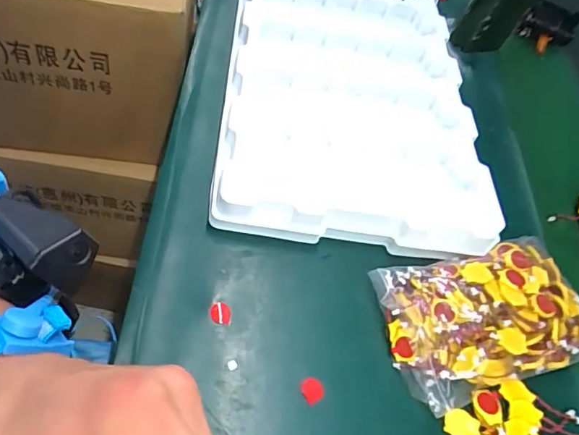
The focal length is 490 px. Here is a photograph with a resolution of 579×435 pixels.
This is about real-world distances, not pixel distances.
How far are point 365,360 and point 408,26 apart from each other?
0.387 metres

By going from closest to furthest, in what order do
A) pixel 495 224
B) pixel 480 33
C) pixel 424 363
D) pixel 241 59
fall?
1. pixel 424 363
2. pixel 495 224
3. pixel 241 59
4. pixel 480 33

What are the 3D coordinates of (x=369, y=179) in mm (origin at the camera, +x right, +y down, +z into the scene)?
(71, -35, 447)

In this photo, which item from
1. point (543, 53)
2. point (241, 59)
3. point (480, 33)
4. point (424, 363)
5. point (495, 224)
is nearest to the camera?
point (424, 363)

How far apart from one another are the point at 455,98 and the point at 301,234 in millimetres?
228

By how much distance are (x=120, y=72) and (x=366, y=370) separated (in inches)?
15.65

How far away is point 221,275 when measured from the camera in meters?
0.394

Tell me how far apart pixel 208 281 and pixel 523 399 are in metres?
0.250

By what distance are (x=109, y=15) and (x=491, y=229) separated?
40.6 centimetres

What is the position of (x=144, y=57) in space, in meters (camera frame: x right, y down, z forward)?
(-0.156, -0.173, 0.503)

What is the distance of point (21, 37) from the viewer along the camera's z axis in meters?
0.477

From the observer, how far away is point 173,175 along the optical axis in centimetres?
43.2

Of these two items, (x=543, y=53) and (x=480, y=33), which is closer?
(x=480, y=33)

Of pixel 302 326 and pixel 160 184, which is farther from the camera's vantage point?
pixel 160 184

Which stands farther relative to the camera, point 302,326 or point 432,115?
point 432,115

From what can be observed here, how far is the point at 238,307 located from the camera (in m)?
0.382

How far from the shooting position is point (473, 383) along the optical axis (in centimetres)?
38.5

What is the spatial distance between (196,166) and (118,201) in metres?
0.330

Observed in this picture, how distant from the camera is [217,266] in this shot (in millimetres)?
396

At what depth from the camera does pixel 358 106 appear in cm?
50.7

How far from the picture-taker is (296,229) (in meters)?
0.404

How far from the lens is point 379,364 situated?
38.2cm

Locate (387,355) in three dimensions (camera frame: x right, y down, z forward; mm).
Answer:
(73, 103, 387)
